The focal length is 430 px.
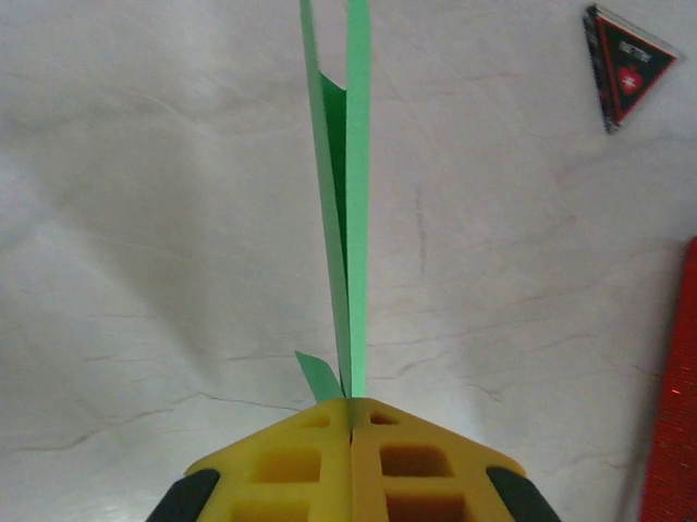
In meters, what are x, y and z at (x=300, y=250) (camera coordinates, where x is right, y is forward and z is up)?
(-0.019, 0.191, 0.005)

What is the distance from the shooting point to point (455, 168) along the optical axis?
0.700ft

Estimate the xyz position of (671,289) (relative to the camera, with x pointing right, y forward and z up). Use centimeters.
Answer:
(19.5, 25.2, -1.6)

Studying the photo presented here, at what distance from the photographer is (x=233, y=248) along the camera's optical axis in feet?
0.600

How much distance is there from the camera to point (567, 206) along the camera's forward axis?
0.232 m

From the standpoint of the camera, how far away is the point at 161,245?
17.5 centimetres

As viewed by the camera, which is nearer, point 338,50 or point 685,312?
point 338,50

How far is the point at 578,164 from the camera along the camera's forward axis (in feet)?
0.771

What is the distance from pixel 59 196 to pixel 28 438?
0.307 feet

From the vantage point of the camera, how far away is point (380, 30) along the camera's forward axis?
202mm

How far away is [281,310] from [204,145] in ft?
0.256

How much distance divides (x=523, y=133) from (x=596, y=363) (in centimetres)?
13.4

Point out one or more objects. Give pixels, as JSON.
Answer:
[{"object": "folded paper", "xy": [358, 109]}]

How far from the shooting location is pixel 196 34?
7.07 inches

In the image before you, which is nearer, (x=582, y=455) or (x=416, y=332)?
(x=416, y=332)

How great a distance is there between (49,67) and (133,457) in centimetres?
15.7

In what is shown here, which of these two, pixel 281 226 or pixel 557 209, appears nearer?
pixel 281 226

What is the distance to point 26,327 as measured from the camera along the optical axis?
161 mm
